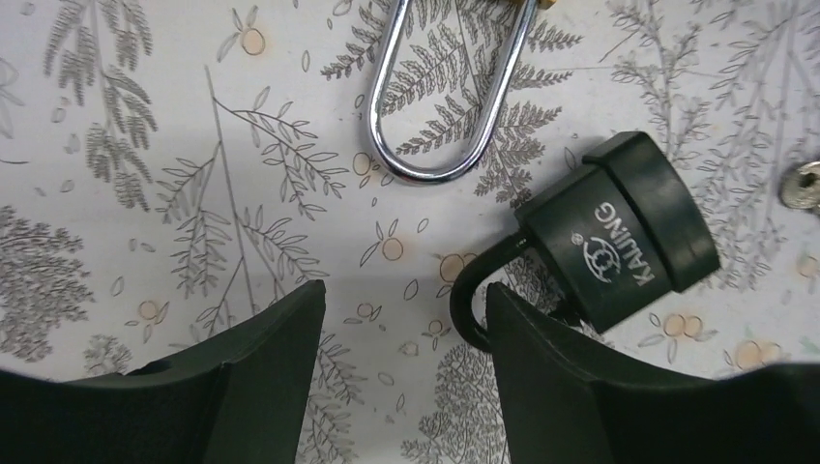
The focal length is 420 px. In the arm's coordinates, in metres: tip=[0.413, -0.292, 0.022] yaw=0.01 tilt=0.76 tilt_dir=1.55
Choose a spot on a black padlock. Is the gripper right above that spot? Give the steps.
Black padlock: at (613, 229)
Where the gripper would land: (405, 281)
Offset right in the picture: about 0.066 m
Offset up in the picture: about 0.023 m
Picture right, in the arm's axes = (cos(yaw), sin(yaw)) = (cos(0.01), sin(0.01)) = (1.000, 0.010)
Picture up, in the arm's axes = (-sin(yaw), cos(yaw)) = (-0.010, 1.000)
Move = offset right * picture right + offset up * picture up = 0.066 * (1.000, 0.010) + 0.023 * (-0.010, 1.000) = (0.066, 0.024) m
Goal = tip + move = (0.413, -0.292) + (0.066, 0.024) = (0.479, -0.268) m
Distance to move = sqrt(0.066^2 + 0.024^2) = 0.070 m
Lined up (within 0.02 m)? 0.070 >= 0.02, so no
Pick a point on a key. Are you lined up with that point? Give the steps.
Key: at (801, 181)
Where the gripper would land: (405, 281)
Offset right in the picture: about 0.153 m
Offset up in the picture: about 0.039 m
Picture right, in the arm's axes = (cos(yaw), sin(yaw)) = (cos(0.01), sin(0.01)) = (1.000, 0.010)
Picture up, in the arm's axes = (-sin(yaw), cos(yaw)) = (-0.010, 1.000)
Move = offset right * picture right + offset up * picture up = 0.153 * (1.000, 0.010) + 0.039 * (-0.010, 1.000) = (0.153, 0.041) m
Goal = tip + move = (0.413, -0.292) + (0.153, 0.041) = (0.566, -0.251) m
Distance to move = sqrt(0.153^2 + 0.041^2) = 0.158 m
Lined up (within 0.02 m)? 0.158 >= 0.02, so no
